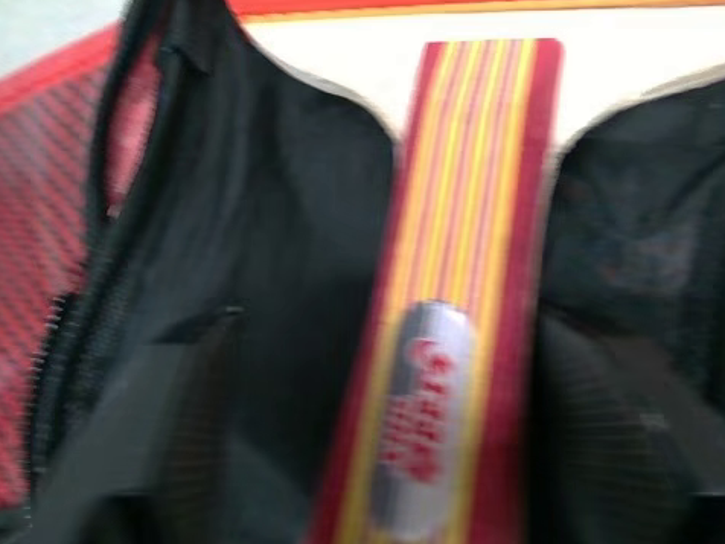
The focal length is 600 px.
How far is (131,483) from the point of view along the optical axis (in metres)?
0.059

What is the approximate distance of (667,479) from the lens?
2.59 inches

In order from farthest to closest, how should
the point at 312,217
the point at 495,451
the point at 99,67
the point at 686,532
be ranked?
the point at 99,67
the point at 312,217
the point at 495,451
the point at 686,532

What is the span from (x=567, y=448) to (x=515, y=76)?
0.213 ft

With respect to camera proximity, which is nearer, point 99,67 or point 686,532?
point 686,532

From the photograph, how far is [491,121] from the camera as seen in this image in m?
0.109

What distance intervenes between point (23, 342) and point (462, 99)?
0.112m

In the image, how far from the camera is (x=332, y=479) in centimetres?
9.4

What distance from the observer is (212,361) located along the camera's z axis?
82mm

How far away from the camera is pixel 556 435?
89mm

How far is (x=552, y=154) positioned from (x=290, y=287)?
0.055 m

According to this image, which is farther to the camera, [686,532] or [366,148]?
[366,148]

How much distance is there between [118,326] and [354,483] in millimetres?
65

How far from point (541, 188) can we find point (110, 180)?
97 millimetres

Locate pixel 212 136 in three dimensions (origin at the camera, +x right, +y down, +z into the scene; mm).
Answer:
(-34, -31, 133)

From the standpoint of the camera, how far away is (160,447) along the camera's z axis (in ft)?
0.207

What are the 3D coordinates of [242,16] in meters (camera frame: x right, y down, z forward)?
(-0.029, -0.061, 0.142)

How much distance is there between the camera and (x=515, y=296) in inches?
3.87

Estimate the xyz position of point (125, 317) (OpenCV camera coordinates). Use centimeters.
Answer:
(-5.1, 1.0, 12.7)

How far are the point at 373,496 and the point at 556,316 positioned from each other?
39 mm

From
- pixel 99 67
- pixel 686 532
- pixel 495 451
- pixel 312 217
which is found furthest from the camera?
pixel 99 67

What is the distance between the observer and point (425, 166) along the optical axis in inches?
4.31

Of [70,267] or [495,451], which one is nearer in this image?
[495,451]
